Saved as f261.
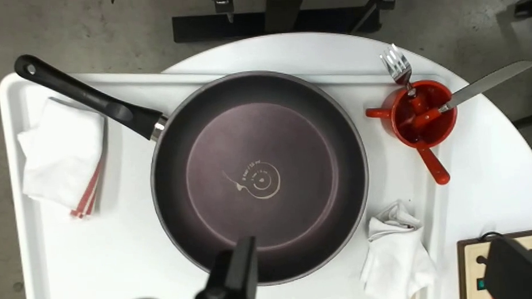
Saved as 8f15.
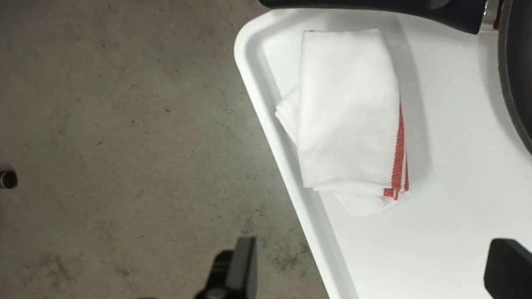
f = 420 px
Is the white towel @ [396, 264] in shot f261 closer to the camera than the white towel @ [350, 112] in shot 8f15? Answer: No.
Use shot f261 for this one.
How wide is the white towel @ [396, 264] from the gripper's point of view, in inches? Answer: 4.7
